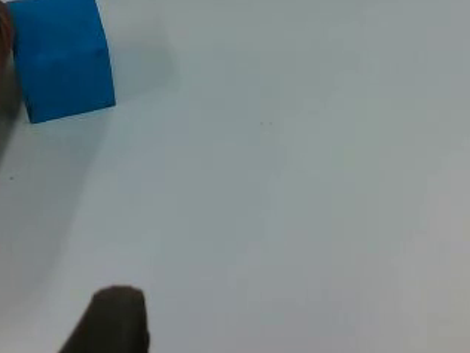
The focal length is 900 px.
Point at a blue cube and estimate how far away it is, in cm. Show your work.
Location: (61, 52)
Endpoints: (15, 64), (106, 43)
Apparent span = √((106 − 15)² + (64 − 43)²) = 93 px
True span ≈ 4.8 cm
Distance from the camera = focal length × true span ÷ apparent span = 900 × 4.8 ÷ 93 = 46.5 cm
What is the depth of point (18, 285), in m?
0.437
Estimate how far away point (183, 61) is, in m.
0.527
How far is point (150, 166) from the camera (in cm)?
47.9
